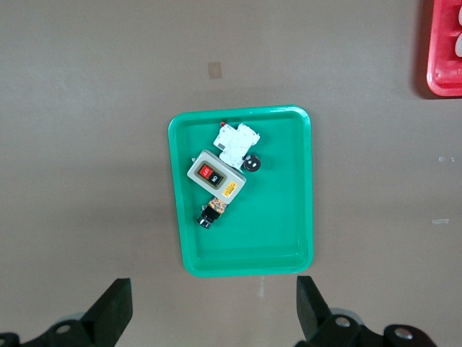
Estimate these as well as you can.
In reality, the green tray near column 262, row 235 is 26.1 centimeters wide.
From the lens, the green tray near column 262, row 235 is about 58.0 centimeters away.
